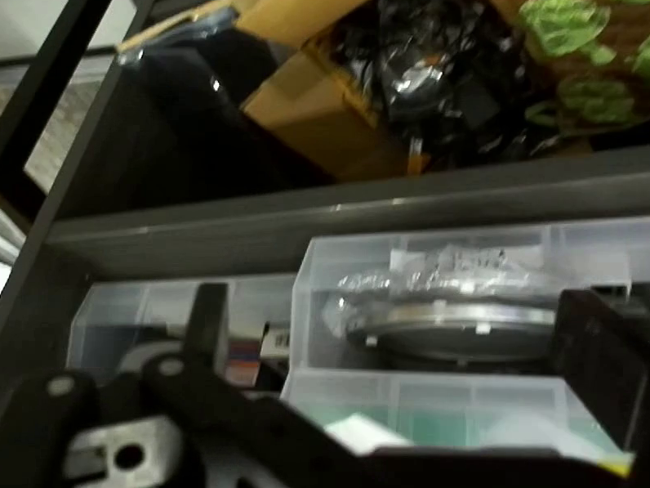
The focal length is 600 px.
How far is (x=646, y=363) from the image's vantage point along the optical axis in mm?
130

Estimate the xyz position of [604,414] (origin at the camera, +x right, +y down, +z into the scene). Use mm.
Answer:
(64, 39, 142)

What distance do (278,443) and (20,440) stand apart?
0.040 metres

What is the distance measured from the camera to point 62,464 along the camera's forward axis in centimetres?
8.7

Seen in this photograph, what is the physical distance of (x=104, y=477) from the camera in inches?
3.96

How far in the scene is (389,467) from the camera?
3.47 inches

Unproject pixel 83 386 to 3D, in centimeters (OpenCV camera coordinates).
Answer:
(-4.3, 2.5, 10.3)

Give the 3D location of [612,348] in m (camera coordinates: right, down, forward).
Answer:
(0.064, 0.023, 0.139)

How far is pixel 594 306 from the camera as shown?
151 millimetres

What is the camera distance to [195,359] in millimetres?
116

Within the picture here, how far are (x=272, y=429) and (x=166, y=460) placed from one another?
28 mm

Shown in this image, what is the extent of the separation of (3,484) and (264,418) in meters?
0.038

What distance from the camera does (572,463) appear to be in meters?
0.096

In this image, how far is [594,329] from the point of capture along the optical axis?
0.481ft

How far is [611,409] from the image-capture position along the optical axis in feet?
0.459
